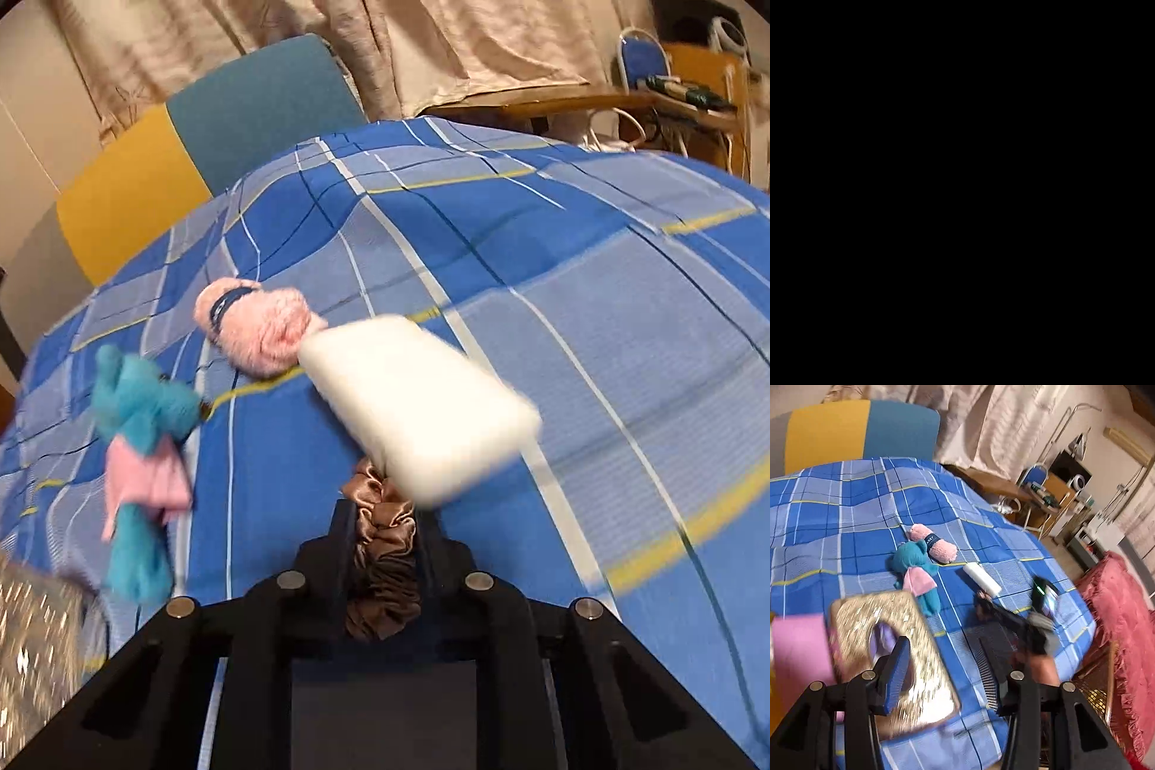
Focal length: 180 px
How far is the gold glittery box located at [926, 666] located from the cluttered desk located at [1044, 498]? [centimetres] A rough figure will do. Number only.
181

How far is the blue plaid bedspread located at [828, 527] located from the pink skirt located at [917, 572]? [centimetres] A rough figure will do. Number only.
31

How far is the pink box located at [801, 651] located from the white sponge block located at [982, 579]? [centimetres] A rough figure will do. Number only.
38

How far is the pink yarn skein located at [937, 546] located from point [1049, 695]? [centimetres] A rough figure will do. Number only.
39

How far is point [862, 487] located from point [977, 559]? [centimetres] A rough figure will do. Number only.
47

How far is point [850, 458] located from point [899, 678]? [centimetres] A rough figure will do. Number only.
90

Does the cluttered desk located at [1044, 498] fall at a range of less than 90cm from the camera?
no

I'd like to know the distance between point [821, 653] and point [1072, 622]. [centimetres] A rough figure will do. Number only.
64

